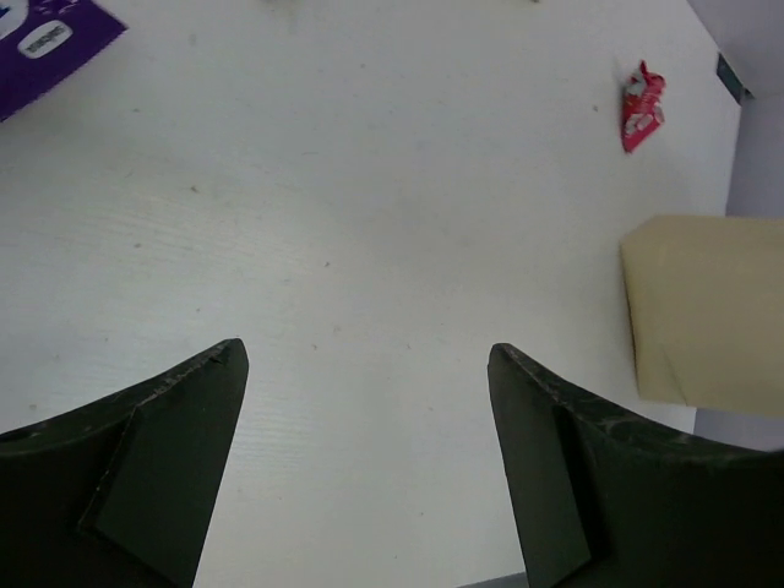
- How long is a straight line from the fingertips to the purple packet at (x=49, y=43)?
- 8 inches
